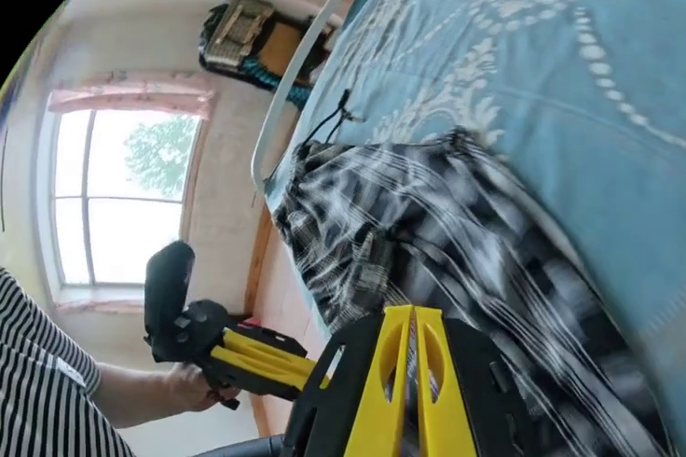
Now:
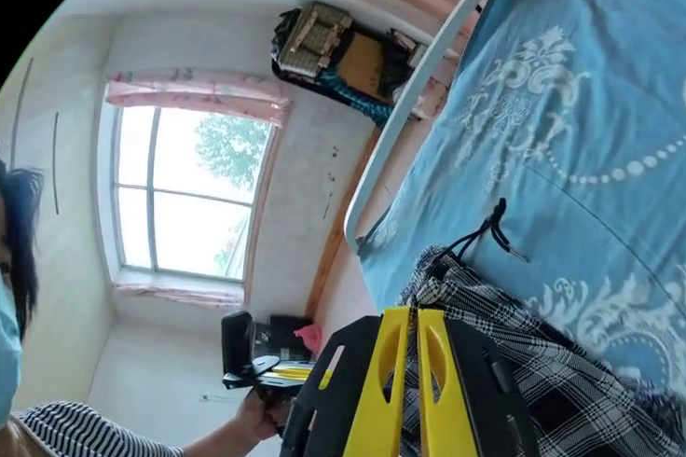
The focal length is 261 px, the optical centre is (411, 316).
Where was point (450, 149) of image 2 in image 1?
[328, 84]
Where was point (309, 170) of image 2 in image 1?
[235, 160]
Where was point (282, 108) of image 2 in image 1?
[208, 100]
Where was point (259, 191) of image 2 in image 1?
[188, 186]
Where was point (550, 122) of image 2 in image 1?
[386, 38]
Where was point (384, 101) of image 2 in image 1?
[302, 84]
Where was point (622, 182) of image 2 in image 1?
[419, 47]
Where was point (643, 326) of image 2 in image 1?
[433, 107]
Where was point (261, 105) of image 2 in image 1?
[188, 99]
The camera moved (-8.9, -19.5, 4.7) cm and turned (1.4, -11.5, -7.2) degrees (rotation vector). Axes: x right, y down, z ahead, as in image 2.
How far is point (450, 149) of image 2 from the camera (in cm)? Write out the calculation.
Same point in image 1: (328, 84)
Lens distortion: too large to triangulate
Depth by eye ≈ 36.6 cm
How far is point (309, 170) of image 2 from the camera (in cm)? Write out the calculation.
Same point in image 1: (235, 160)
Lens distortion: too large to triangulate
Depth by eye ≈ 194.4 cm
